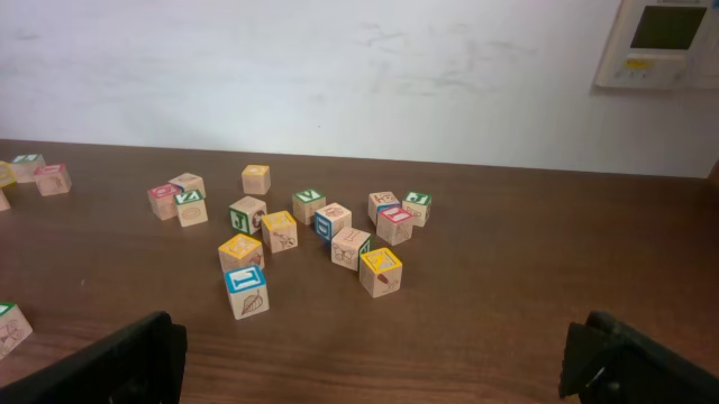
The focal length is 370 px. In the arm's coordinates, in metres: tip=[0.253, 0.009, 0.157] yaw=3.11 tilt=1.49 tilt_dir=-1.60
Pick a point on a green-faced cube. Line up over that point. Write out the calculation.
Green-faced cube: at (308, 200)
Where the gripper would land: below the image
Offset right in the image ≈ -0.057 m
Offset up in the image ≈ 0.313 m
Image right, in the arm's axes = (cos(yaw), sin(yaw)) = (cos(3.11), sin(3.11)) = (-1.000, 0.032)
Image up, in the arm's axes = (-sin(yaw), cos(yaw)) = (-0.032, -1.000)
Move = offset right × image right + offset up × image up = -0.057 × (-1.000, 0.032) + 0.313 × (-0.032, -1.000) = (0.047, -0.315) m
Goal = tip + move = (0.253, 0.009) + (0.047, -0.315) = (0.300, -0.306) m
Length of the move = √(0.047² + (-0.315)²) = 0.318 m
Lined up already (within 0.02 m)? 0.318 ≥ 0.02, so no
